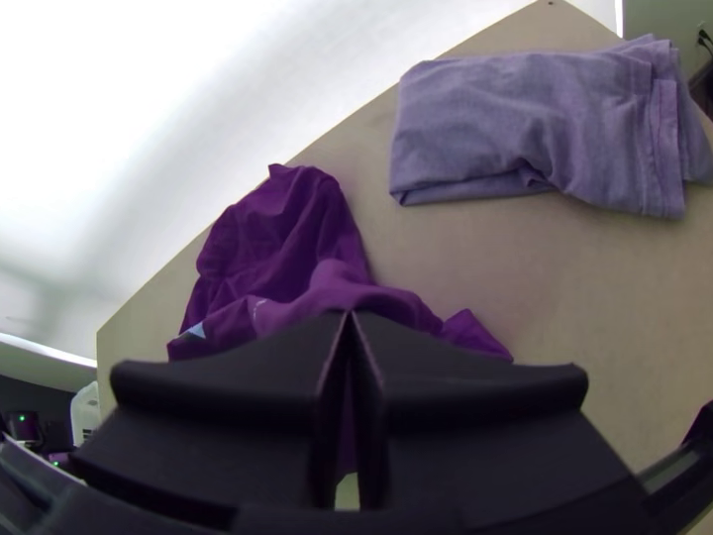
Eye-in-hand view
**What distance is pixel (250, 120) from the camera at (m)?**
0.426

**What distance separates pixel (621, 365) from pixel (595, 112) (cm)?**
20.4

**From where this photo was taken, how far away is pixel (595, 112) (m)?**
0.207

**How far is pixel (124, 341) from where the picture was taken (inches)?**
23.8

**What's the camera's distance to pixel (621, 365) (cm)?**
19.6

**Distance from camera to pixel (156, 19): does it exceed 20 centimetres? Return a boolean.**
True

